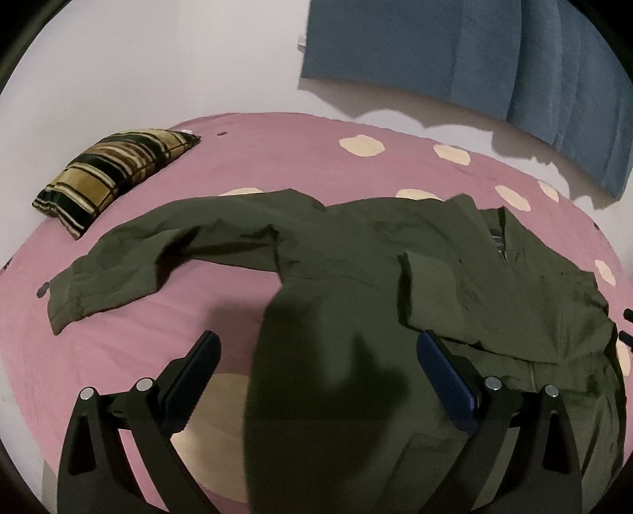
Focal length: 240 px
(1) Give the depth of the olive green zip jacket at pixel 356,269 relative to the camera. (in inches)
Solution: 8.7
(2) Of the two, the pink bed sheet at pixel 158,324 and pixel 489,278, which is closest to the camera?
Solution: pink bed sheet at pixel 158,324
(3) Which sits in front relative to the camera, pixel 372,441 or pixel 489,329?
Solution: pixel 372,441
(4) Distance of pixel 317,354 from the lens? (in inches)
Solution: 6.3
(5) Does the gap between the lens and pixel 446,436 exceed 11 inches? Return a boolean.
Solution: False
(6) Pixel 364,308 — depth? (in inches)
Solution: 7.5
